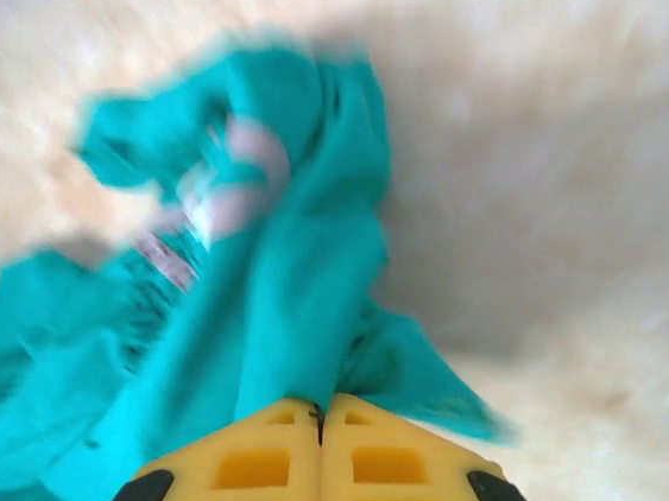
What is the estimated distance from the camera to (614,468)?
165 millimetres

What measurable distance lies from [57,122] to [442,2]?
1.087 ft

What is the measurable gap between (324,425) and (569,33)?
218mm

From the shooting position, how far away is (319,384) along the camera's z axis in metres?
0.096

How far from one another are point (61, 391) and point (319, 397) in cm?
23.4

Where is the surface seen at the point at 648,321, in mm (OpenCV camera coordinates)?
(114, 26, 172)

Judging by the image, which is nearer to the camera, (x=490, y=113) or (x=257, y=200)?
(x=257, y=200)

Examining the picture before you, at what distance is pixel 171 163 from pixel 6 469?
0.636 feet

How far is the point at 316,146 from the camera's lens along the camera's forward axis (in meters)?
0.166

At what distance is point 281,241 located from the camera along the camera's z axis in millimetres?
130

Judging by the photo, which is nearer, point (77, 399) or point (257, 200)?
point (257, 200)

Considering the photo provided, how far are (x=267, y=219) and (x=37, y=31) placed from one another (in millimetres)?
481

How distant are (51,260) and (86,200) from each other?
53 millimetres

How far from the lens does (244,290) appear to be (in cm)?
13.5

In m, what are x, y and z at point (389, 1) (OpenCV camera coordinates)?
(0.032, -0.144, 0.268)

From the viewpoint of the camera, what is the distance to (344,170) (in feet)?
0.543

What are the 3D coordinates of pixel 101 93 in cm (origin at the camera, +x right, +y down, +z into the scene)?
(-19.2, -13.0, 37.6)

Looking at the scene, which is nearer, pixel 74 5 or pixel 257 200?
pixel 257 200

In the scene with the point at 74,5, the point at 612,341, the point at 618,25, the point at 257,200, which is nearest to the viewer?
the point at 257,200

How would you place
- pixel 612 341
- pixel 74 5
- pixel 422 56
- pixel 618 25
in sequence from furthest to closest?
pixel 74 5 → pixel 422 56 → pixel 618 25 → pixel 612 341

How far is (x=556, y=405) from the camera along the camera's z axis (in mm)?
177

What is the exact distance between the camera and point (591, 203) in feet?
0.629

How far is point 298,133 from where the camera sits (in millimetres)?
162
